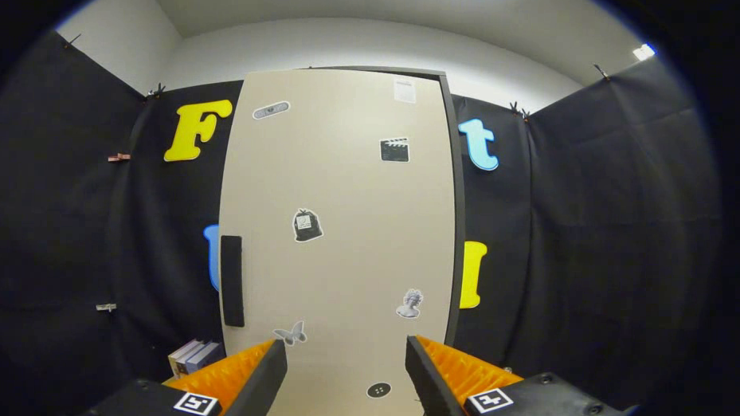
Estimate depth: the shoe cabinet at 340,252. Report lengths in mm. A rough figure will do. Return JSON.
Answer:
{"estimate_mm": 312}
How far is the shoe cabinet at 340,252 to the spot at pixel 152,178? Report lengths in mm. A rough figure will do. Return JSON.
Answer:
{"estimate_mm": 882}
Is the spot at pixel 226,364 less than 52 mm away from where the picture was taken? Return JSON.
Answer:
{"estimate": false}
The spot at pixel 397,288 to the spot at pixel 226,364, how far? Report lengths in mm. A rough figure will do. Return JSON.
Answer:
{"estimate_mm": 255}
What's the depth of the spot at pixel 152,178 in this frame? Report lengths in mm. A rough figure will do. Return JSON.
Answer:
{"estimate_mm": 714}
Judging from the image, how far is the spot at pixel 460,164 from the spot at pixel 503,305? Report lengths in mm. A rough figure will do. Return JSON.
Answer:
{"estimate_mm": 910}
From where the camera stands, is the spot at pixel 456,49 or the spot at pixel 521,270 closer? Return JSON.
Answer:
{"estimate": "spot at pixel 521,270"}
